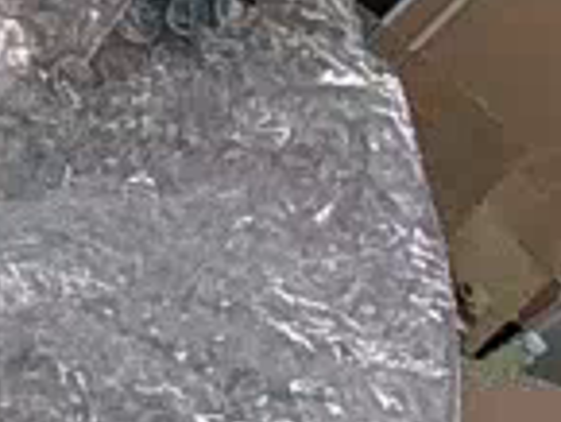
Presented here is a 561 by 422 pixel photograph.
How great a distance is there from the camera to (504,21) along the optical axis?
130.60 inches

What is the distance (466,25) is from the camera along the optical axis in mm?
3337

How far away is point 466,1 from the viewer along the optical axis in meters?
3.325

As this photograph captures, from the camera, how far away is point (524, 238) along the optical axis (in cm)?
184.2

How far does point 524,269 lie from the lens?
5.945 feet
